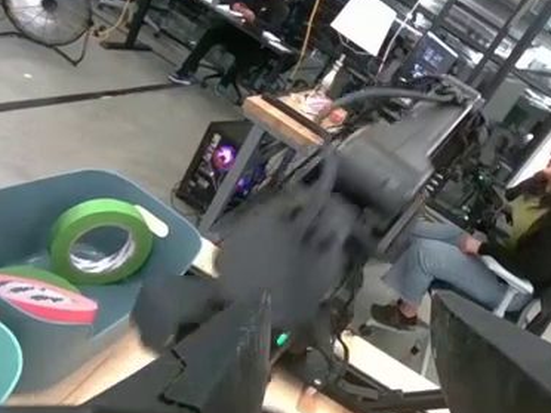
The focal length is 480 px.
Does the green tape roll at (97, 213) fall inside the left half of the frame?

Yes.

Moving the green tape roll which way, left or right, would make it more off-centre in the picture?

Left.

